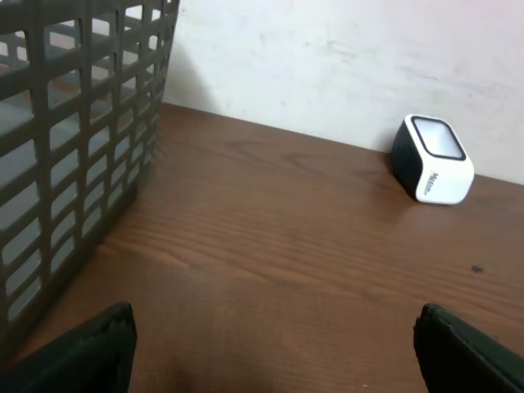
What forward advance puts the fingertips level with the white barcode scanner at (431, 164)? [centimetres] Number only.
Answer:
38.0
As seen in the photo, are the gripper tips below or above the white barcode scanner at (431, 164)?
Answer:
below
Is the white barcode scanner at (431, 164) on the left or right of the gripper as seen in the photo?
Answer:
right
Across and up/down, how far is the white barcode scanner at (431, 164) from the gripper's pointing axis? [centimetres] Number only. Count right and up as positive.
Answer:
(21.4, -9.8)
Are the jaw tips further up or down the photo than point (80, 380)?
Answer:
up
